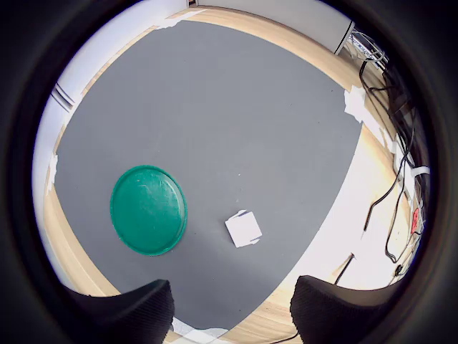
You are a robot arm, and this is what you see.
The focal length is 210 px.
- check: width of the white terminal at [243, 229] < 3.7 centimeters? Write 1 for yes and 0 for no.
- 1
- Which of these is closer to the viewer: the mat at [215, 108] or the white terminal at [243, 229]?
- the white terminal
- How much is the distance from the mat at [215, 108] to the green lid at [147, 208], in cm?
- around 11.8 centimeters
